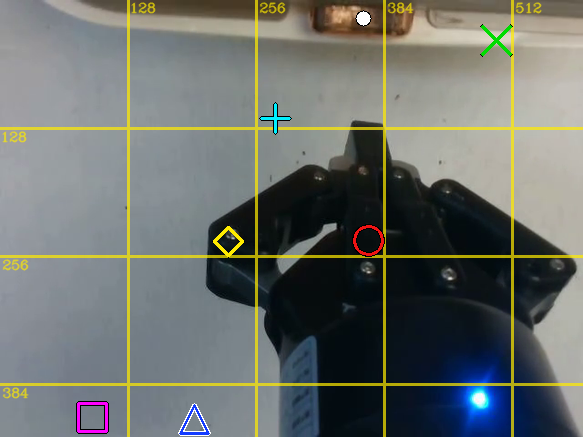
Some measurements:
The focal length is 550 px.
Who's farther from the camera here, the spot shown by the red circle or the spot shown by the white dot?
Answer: The farther one is the spot shown by the white dot.
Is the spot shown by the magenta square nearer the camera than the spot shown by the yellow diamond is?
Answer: No.
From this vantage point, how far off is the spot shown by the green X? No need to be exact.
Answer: About 25 centimetres.
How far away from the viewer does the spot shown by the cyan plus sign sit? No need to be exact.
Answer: Estimated at 41 centimetres.
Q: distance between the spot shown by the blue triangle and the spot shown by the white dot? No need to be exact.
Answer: Close to 40 centimetres.
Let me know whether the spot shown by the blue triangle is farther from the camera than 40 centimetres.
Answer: Yes.
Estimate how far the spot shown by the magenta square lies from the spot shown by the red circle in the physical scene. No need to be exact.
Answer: It's about 46 centimetres.
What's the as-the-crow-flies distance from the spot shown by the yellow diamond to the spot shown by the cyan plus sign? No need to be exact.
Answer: ~27 centimetres
